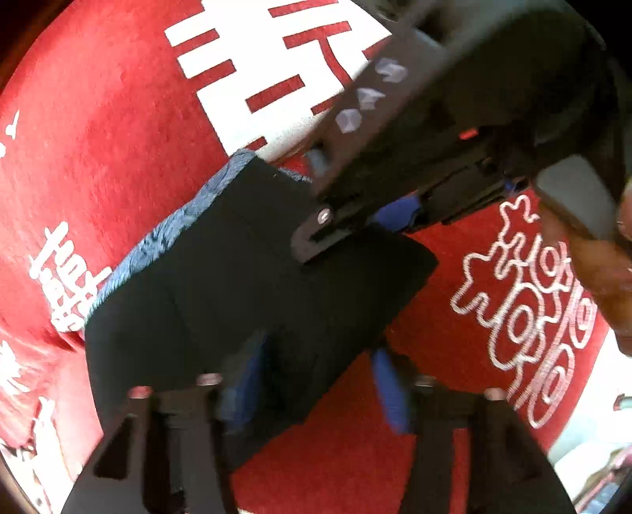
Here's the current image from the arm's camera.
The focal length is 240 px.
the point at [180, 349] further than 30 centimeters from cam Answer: Nope
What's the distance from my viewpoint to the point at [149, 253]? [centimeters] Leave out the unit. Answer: 16.6
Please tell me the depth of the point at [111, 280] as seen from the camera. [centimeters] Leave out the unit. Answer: 15.7
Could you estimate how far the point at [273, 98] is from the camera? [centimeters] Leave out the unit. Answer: 21.6
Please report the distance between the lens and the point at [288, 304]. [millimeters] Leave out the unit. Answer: 130
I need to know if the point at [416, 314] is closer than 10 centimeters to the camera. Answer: Nope
